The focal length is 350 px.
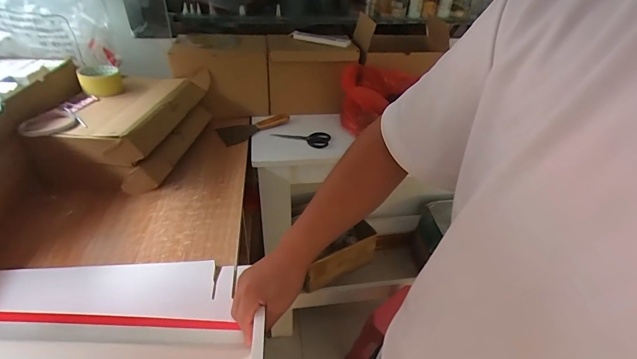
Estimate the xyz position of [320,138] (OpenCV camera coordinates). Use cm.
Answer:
(0.4, -10.7, 91.4)

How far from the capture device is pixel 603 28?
0.18m

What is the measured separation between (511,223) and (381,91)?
0.86 metres

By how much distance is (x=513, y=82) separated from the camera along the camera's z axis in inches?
9.13

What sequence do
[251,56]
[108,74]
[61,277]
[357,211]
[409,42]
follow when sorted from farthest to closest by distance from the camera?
[409,42] → [251,56] → [108,74] → [61,277] → [357,211]

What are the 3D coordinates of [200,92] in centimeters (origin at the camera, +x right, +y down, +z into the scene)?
(-30.6, -22.6, 90.3)

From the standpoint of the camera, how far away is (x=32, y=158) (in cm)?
61.8

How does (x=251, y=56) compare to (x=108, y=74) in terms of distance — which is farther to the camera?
(x=251, y=56)

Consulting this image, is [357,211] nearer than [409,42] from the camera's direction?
Yes

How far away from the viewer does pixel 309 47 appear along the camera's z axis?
98.2 centimetres

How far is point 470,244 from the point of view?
23.4cm

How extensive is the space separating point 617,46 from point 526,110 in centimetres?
5.4

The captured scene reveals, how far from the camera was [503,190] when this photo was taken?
8.27 inches

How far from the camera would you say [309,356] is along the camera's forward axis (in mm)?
1254

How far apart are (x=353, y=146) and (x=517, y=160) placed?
243mm

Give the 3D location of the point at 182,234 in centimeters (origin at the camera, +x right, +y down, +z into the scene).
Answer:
(-24.2, 9.8, 62.0)

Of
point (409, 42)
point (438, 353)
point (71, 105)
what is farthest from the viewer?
point (409, 42)

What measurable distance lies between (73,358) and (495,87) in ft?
1.61

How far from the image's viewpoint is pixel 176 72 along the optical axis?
907 millimetres

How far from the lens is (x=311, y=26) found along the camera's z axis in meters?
1.07

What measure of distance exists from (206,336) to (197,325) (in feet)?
0.06

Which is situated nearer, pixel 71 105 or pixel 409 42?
pixel 71 105

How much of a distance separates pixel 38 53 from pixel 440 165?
0.87 meters
